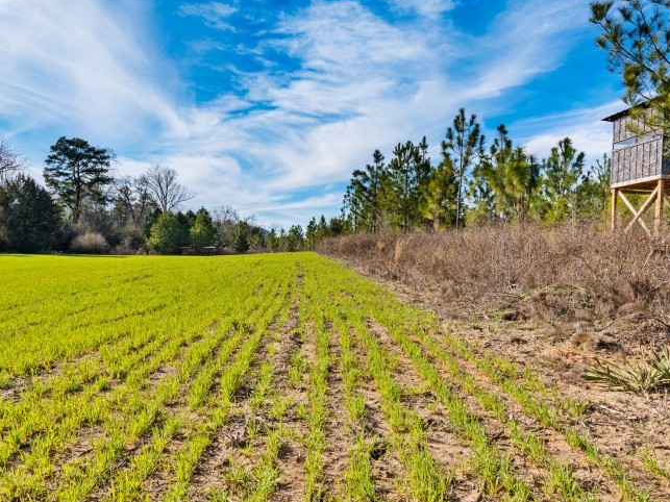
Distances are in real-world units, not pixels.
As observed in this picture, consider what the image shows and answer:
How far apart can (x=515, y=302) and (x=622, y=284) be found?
2113 millimetres

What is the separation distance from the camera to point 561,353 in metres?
5.81

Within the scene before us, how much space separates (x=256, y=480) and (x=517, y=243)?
946 cm

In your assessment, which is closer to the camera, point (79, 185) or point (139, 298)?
point (139, 298)

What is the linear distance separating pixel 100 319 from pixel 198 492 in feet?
21.3

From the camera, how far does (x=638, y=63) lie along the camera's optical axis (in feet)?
29.9

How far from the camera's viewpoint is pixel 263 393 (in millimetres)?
4306

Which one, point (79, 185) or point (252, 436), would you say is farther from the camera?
point (79, 185)

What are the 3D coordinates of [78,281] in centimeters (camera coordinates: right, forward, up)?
(-994, 1381, -119)

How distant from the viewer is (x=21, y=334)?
611cm

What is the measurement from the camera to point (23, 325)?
6.81 meters

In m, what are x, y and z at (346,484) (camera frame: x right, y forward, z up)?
(0.06, 2.70, -1.66)

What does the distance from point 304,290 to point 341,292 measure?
1427mm

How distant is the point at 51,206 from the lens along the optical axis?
148ft

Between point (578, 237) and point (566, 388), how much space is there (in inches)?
215

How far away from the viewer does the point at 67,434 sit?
10.2 ft

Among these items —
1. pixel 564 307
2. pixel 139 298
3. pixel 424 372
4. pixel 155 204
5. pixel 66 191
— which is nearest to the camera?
pixel 424 372

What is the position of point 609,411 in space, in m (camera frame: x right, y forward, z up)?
(2.65, 4.01, -1.59)

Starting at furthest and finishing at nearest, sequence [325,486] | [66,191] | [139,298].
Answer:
[66,191] > [139,298] > [325,486]

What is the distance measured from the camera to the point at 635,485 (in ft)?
9.15

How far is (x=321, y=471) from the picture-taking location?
2.85 metres

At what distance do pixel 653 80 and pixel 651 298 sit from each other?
536 centimetres
